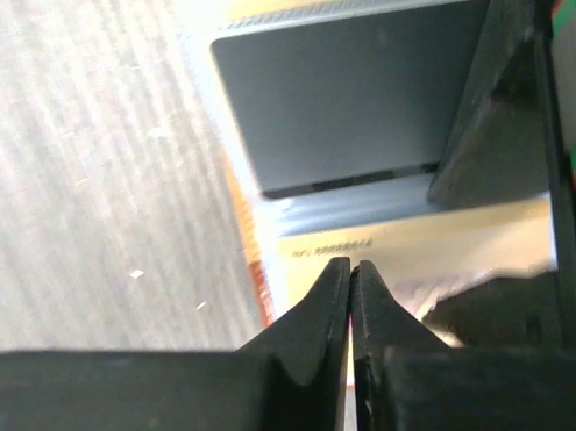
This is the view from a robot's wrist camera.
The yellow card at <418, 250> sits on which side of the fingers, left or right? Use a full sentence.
With the gripper as reference, the yellow card at <418, 250> sits to the right.
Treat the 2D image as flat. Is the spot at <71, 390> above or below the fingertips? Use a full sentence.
The spot at <71, 390> appears below the fingertips in the 2D image.
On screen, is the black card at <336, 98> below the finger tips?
No.
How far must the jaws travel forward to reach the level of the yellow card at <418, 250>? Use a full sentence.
The gripper's remaining advance to be level with the yellow card at <418, 250> is 0.5 cm.
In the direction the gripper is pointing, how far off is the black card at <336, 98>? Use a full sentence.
Moving straight along its axis, the tool tip reaches the level of the black card at <336, 98> after 1.9 cm.
